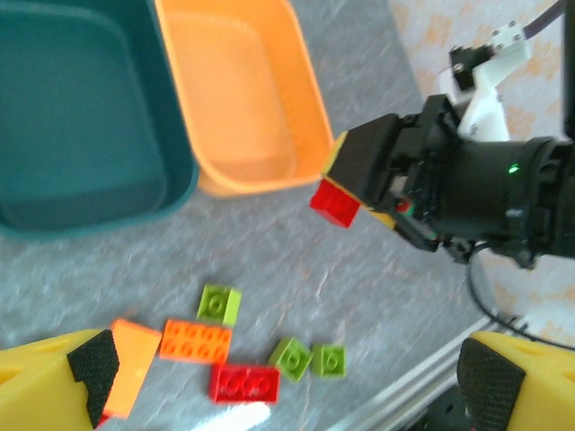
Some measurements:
Prompt: Against the large orange lego @ (189, 341), is the lime green lego @ (290, 356) positioned right or left in this shot?
Response: right

Prompt: What lateral direction should the gripper take to retreat from the red lego @ (234, 383)?
Response: right

Prompt: i'm wondering: would 0.36 metres forward leave the fingertips short of the lime green lego @ (290, 356)? True or false?
Response: false

